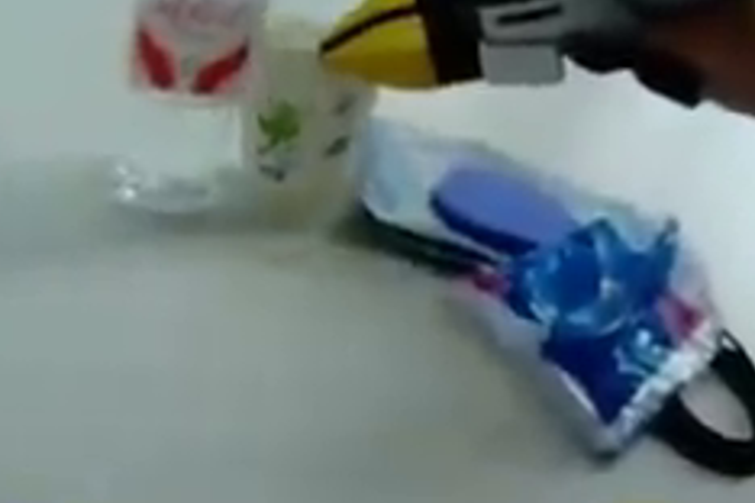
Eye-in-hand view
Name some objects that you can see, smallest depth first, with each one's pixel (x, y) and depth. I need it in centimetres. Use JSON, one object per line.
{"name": "blue plastic package", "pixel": [614, 317], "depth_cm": 30.2}
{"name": "white paper cup", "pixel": [304, 124], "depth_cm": 31.2}

